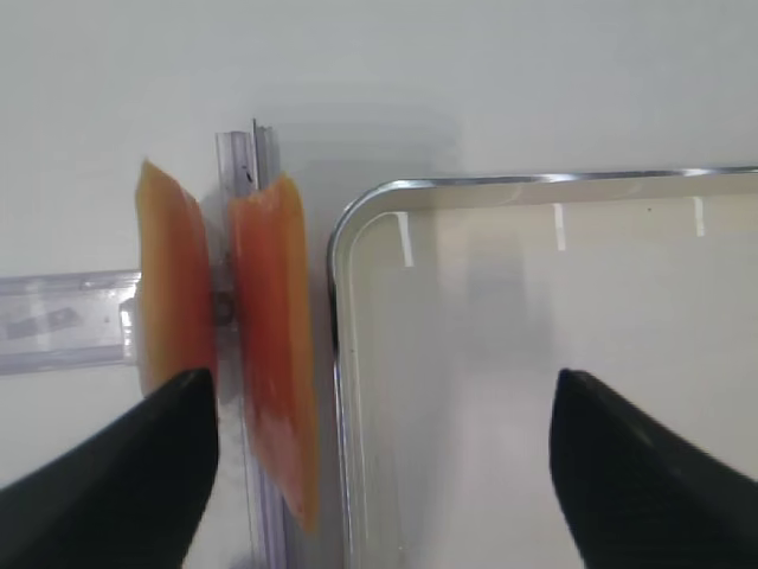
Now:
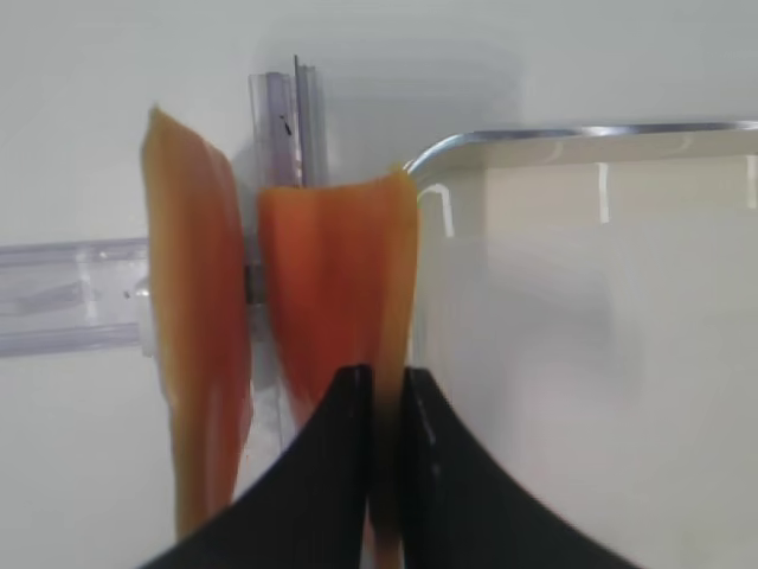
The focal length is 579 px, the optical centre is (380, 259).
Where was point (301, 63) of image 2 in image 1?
[259, 124]
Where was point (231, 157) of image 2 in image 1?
[200, 199]
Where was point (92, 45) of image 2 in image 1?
[84, 109]
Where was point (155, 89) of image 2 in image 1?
[137, 145]
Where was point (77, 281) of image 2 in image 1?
[63, 308]
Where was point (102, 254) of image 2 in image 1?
[87, 283]
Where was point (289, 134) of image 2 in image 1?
[250, 181]
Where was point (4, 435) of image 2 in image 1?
out of view
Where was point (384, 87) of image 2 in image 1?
[331, 143]
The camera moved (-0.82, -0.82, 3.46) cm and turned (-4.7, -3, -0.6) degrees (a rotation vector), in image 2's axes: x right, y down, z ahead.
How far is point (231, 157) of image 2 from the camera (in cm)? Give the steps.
In image 1: (200, 199)
Lens distortion: small
Corrected for the turn = (200, 199) rotated by (4.7, 3, 0.6) degrees = (232, 150)
Disparity in y = 150 - 157 = -7 px, too small to triangulate
Estimated depth ≈ 19.1 cm
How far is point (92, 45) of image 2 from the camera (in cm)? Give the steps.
In image 1: (84, 109)
Lens distortion: small
Corrected for the turn = (84, 109) rotated by (4.7, 3, 0.6) degrees = (116, 59)
Disparity in x = 116 - 92 = 24 px
Pixels from centre = 116 - 380 = -264 px
Depth = (focal length × move right - pixels from centre × move ahead) / disparity = (579 × (-0.82) - (-264) × 3.46) / 24 = (-474.78 - (-913.44)) / 24 = 438.66 / 24 = 18.3 cm
